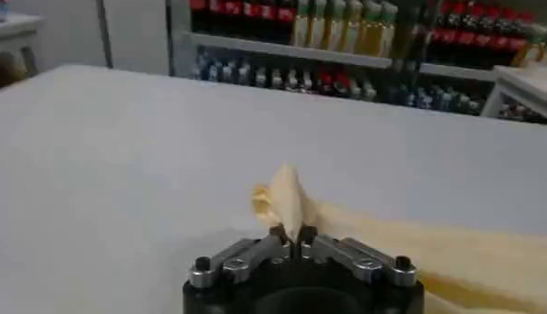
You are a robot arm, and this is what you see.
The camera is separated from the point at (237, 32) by 126.5cm.
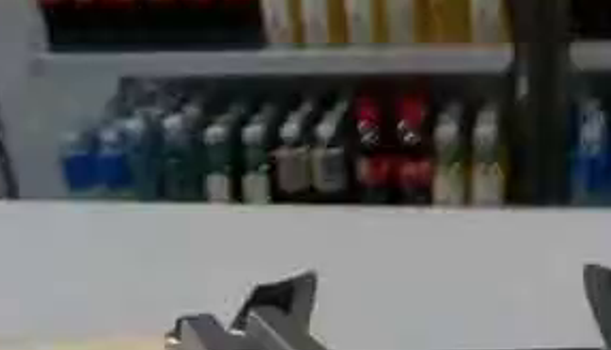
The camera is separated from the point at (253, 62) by 125.1cm.
